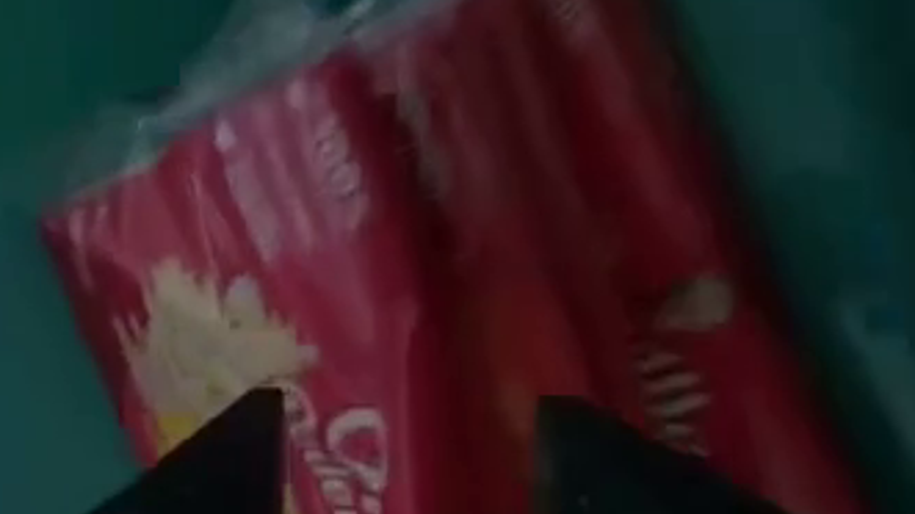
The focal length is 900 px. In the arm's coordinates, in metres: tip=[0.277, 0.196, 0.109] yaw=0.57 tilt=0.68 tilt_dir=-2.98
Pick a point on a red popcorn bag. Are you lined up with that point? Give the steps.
Red popcorn bag: at (725, 382)
Spot straight below the gripper: (598, 365)
Gap right in the image: about 0.016 m
Gap up in the image: about -0.005 m
Image right, in the arm's axes = (cos(yaw), sin(yaw)) = (cos(0.57), sin(0.57)) = (0.842, 0.540)
Image up, in the arm's axes = (-sin(yaw), cos(yaw)) = (-0.540, 0.842)
Move = gap right * image right + gap up * image up = 0.016 * (0.842, 0.540) + (-0.005) * (-0.540, 0.842) = (0.016, 0.004) m
New position = tip + move = (0.277, 0.196) + (0.016, 0.004) = (0.293, 0.200) m
Distance to move = sqrt(0.016^2 + 0.004^2) = 0.016 m
Lined up (within 0.02 m)? 0.016 < 0.02, so yes
